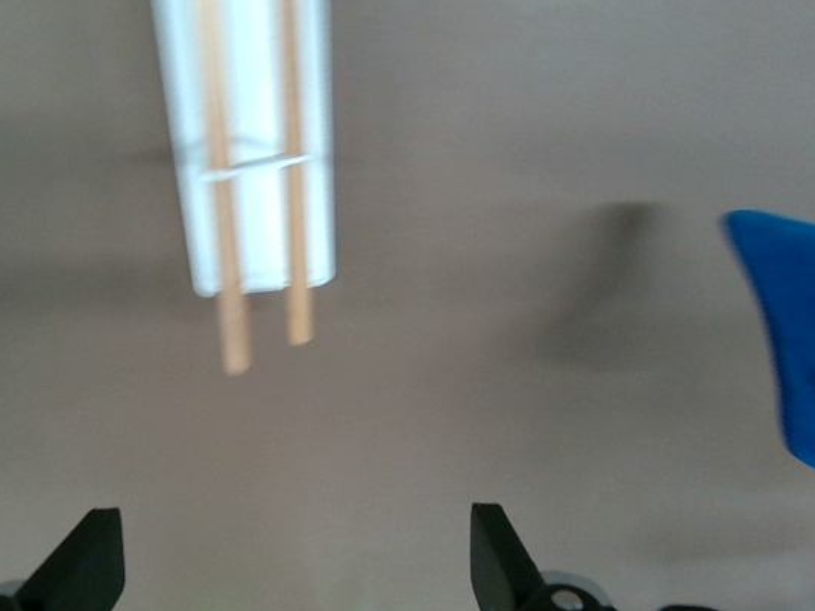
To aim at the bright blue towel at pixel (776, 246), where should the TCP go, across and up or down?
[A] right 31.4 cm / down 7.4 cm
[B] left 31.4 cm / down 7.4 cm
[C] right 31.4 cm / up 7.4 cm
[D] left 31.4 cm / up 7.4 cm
C

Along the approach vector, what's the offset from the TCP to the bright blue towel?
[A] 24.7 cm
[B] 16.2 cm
A

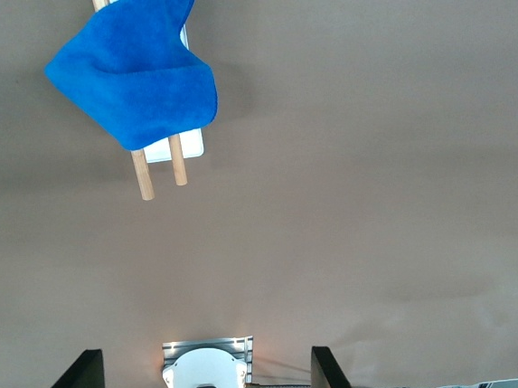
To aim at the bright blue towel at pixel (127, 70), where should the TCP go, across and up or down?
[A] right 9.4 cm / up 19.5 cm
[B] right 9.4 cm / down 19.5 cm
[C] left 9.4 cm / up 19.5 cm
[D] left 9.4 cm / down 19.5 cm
C

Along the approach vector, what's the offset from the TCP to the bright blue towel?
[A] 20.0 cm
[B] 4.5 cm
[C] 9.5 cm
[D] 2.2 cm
A

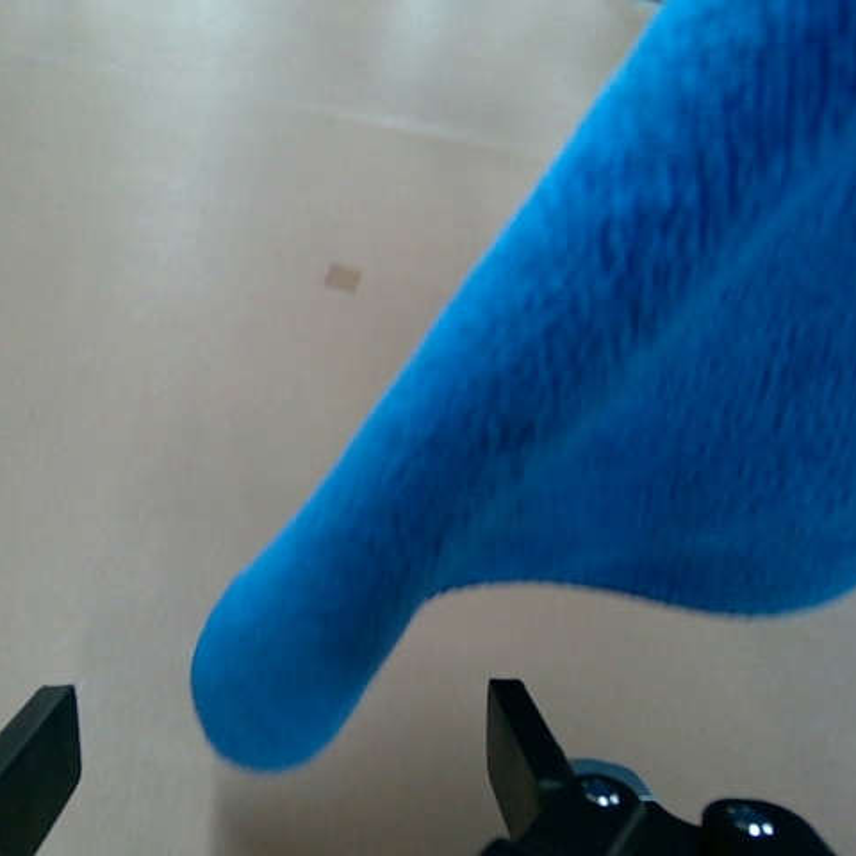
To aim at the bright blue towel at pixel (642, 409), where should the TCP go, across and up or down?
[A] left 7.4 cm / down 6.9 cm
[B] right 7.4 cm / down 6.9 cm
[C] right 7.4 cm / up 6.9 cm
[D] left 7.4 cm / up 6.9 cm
C

